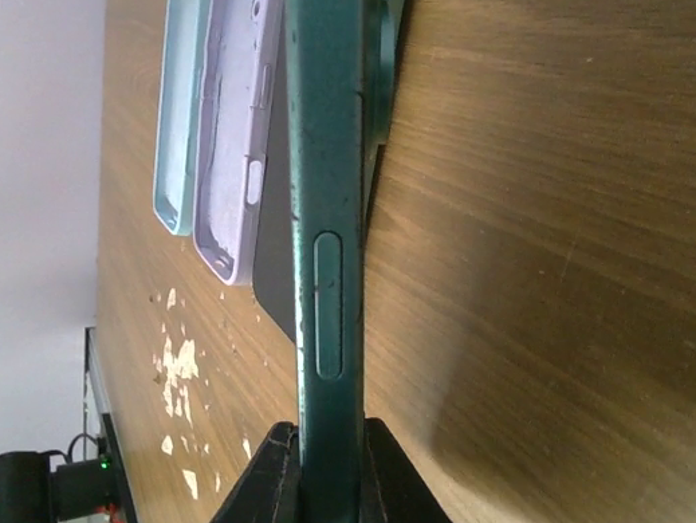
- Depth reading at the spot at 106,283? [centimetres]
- about 66.7 cm
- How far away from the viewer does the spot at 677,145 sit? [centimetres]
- about 9.3 cm
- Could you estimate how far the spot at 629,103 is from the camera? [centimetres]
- about 10.0 cm
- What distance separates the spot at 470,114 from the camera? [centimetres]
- about 13.4 cm
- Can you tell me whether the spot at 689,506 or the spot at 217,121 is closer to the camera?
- the spot at 689,506
